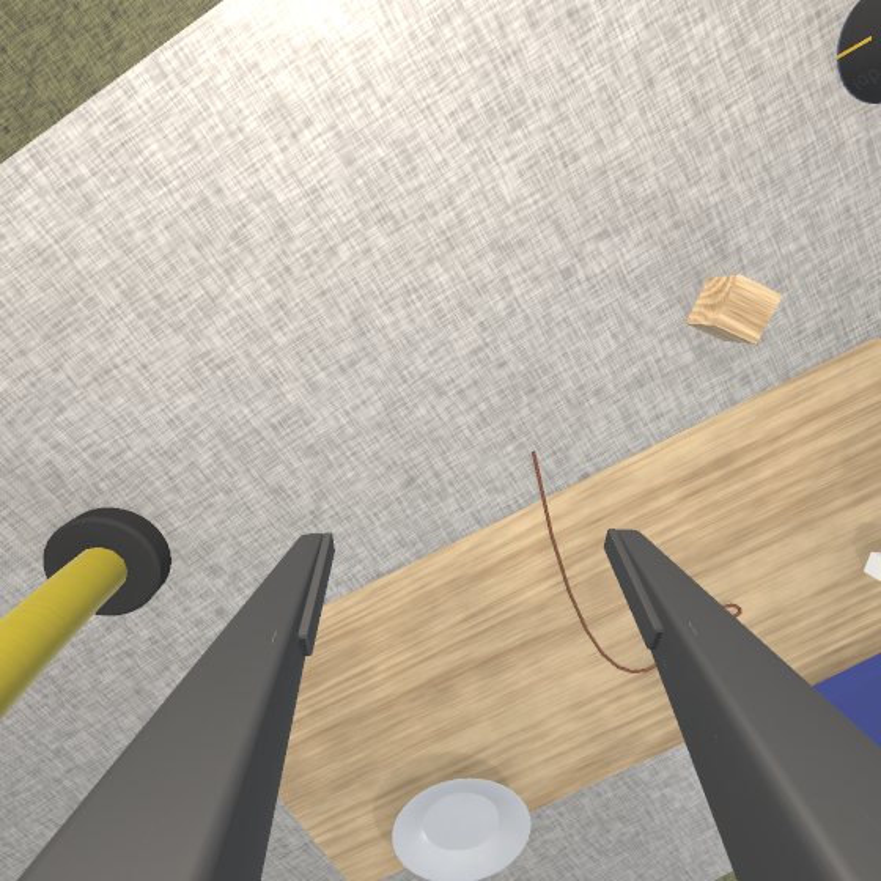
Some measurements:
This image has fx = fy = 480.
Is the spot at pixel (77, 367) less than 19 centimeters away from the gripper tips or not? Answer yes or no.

no

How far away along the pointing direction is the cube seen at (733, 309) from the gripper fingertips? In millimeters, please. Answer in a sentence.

The approach-axis offset between the TCP and the cube seen at (733, 309) is 260 millimeters.

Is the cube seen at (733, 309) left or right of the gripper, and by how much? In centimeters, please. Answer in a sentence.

The left/right displacement of the cube seen at (733, 309) relative to the tool tip is 21.6 centimeters right.

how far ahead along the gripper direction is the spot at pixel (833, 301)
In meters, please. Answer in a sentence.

Counting only the direction the gripper points, the spot at pixel (833, 301) is ahead of the jaw tips by 0.304 meters.

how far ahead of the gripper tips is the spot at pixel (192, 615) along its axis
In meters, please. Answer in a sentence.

Along the gripper's pointing direction, the spot at pixel (192, 615) lies ahead of the fingertips by 0.199 meters.

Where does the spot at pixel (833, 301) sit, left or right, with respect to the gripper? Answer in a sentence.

Relative to my fingers, the spot at pixel (833, 301) is on my right.

